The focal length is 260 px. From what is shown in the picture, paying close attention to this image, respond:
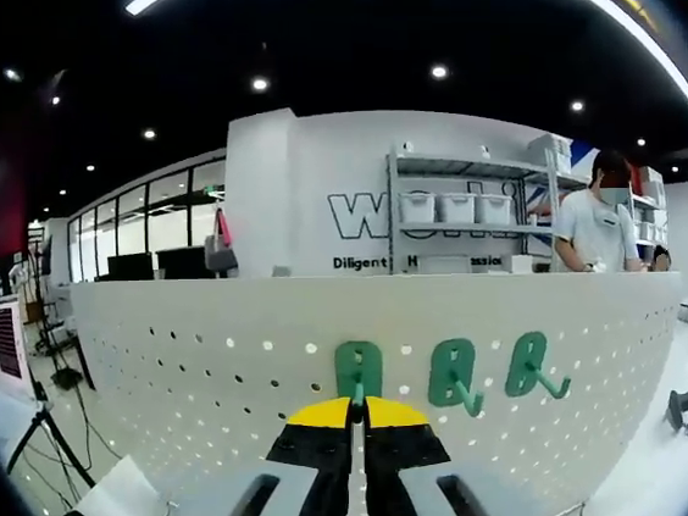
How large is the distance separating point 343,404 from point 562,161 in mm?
2919

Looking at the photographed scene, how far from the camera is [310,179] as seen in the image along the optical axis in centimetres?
255.7

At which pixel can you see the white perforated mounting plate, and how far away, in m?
(207,379), 0.145 m

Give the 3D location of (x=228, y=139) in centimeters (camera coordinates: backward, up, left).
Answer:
(-239.5, 130.0, 125.4)

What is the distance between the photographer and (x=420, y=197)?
1902mm

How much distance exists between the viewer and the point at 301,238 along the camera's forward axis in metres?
2.602

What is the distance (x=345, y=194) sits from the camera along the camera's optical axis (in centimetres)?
251.9

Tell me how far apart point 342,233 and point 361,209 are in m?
0.309

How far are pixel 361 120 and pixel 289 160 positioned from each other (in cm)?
87.8

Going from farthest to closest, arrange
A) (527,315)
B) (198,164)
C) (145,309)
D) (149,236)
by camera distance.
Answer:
(149,236) → (198,164) → (145,309) → (527,315)

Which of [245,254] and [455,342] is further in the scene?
[245,254]

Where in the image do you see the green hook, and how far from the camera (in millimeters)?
(356, 372), 130 millimeters

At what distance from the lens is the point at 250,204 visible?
2.388 m

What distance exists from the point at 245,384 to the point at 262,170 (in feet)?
8.277

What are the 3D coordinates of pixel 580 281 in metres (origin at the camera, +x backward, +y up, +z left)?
(-0.110, -0.011, -0.146)

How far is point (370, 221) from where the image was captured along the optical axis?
250.5 cm

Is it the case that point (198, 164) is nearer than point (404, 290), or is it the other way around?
point (404, 290)

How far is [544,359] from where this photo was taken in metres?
0.116

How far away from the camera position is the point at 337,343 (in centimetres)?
13.1
